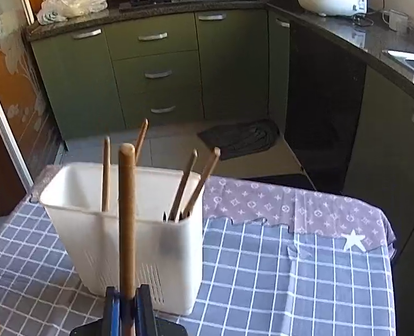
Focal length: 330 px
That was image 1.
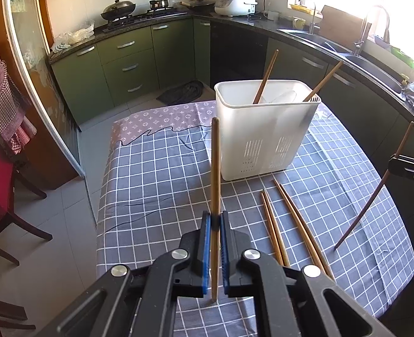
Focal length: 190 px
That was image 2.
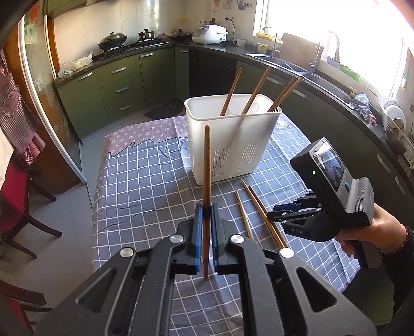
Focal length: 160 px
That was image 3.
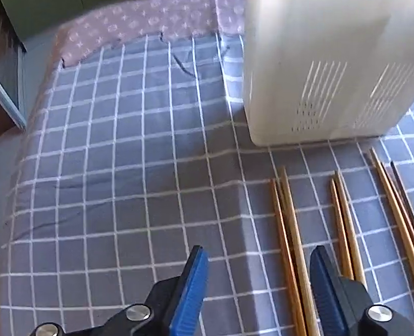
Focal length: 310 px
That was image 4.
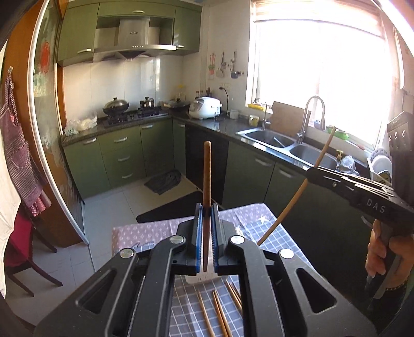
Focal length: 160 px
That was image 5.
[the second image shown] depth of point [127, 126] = 438 millimetres
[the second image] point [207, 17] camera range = 1186 millimetres
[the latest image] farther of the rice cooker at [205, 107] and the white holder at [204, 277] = the rice cooker
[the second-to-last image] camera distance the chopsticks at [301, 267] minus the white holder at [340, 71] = 29 millimetres
